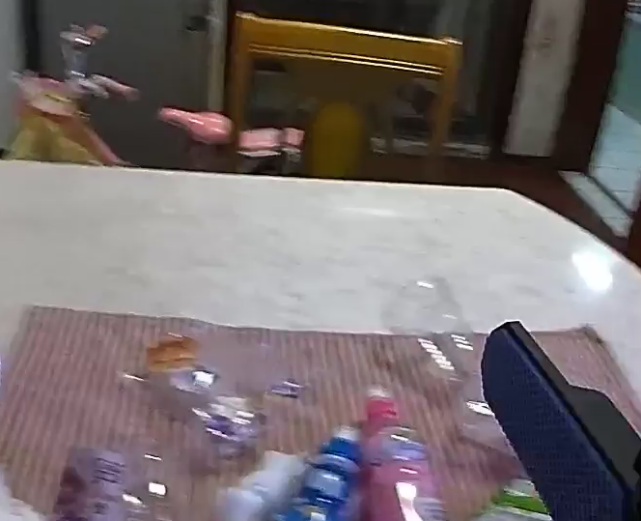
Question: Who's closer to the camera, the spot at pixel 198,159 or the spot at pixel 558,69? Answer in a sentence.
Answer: Weighing the spot at pixel 198,159 against the spot at pixel 558,69 for camera distance, the nearer is the spot at pixel 198,159.

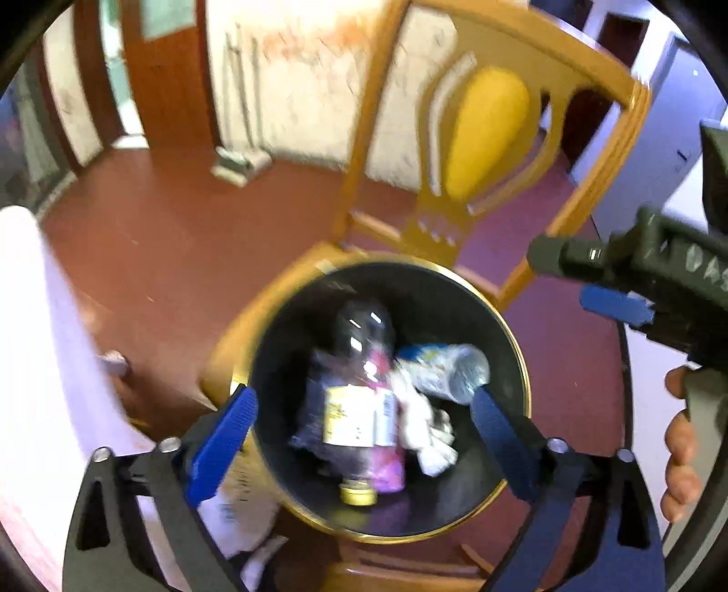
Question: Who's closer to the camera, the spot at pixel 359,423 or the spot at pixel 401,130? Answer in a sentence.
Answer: Weighing the spot at pixel 359,423 against the spot at pixel 401,130 for camera distance, the nearer is the spot at pixel 359,423.

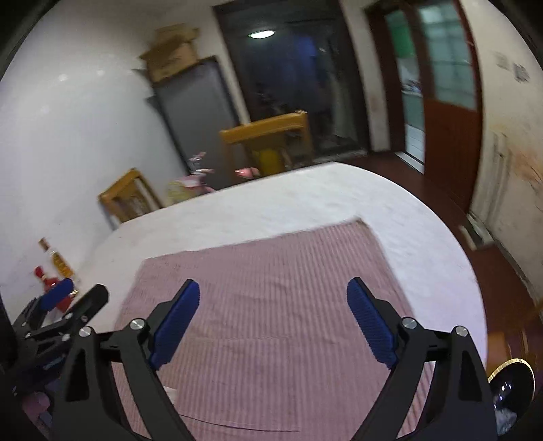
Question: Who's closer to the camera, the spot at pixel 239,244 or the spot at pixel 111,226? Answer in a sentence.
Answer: Weighing the spot at pixel 239,244 against the spot at pixel 111,226 for camera distance, the nearer is the spot at pixel 239,244.

